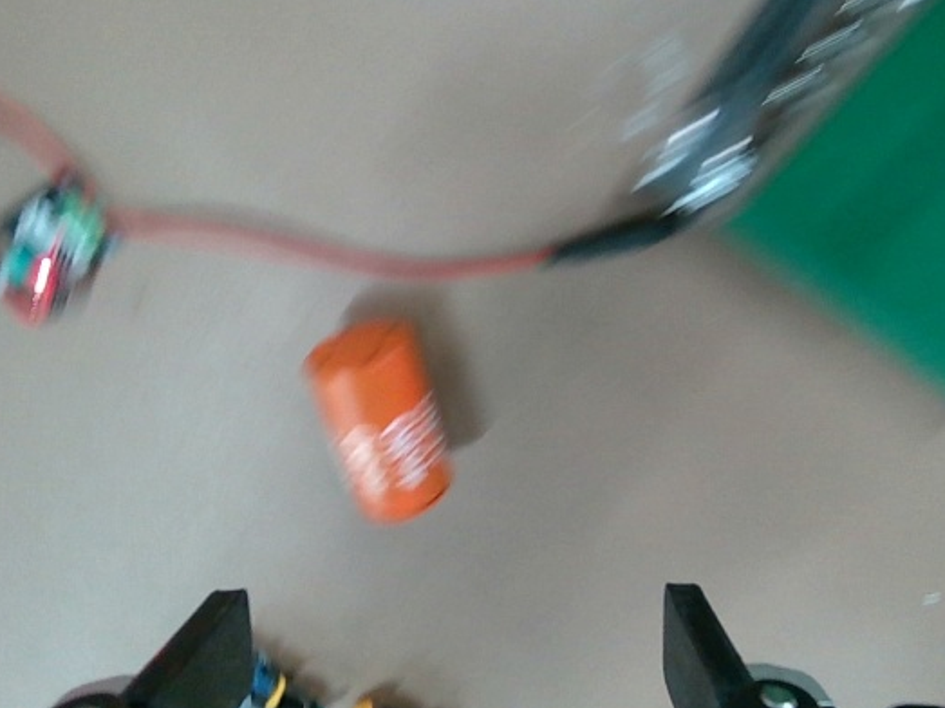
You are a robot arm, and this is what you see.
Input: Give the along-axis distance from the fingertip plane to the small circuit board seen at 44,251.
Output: 14.4cm.
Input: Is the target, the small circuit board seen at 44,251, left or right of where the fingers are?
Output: Left.
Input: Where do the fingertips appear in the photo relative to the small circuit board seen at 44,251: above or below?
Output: Below.
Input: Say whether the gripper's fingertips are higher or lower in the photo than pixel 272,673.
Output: Higher.
